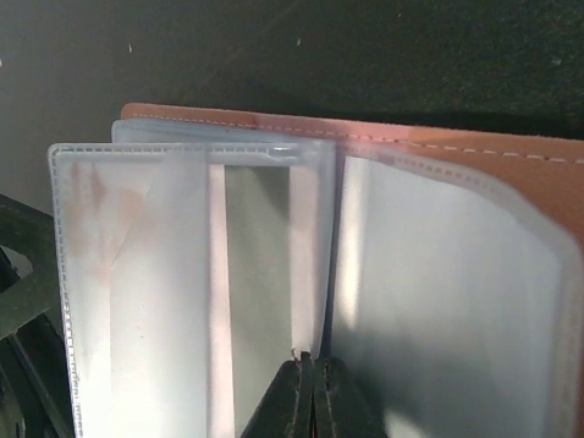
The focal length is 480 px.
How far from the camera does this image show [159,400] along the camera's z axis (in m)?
0.110

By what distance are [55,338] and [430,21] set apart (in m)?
0.246

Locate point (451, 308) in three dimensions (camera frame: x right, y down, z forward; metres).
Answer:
(0.026, 0.015, 0.078)

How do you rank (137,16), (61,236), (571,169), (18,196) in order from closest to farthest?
(571,169)
(61,236)
(137,16)
(18,196)

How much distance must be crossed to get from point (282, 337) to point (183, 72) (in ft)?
0.253

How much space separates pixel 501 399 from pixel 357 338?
2.9 cm

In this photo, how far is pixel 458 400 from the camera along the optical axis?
0.079 metres

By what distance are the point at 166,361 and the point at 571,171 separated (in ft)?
0.289

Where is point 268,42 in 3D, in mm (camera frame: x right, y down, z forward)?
(-5, -39, 106)

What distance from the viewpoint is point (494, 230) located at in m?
0.072

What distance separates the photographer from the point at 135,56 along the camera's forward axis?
0.496 feet

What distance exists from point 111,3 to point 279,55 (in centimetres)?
8.8

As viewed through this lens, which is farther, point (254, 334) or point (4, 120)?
point (4, 120)

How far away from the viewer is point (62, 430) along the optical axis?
9.09 inches

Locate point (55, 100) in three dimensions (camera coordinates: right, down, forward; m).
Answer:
(-0.101, -0.050, 0.205)

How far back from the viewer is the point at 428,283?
0.081m

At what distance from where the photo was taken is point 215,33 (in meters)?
0.120

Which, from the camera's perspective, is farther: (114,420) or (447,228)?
(114,420)

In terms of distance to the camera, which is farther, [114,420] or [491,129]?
[114,420]

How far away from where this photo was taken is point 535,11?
0.217 ft

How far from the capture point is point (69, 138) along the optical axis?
197 millimetres

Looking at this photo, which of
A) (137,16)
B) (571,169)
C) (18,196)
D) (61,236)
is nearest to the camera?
(571,169)

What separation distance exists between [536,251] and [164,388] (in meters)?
0.084
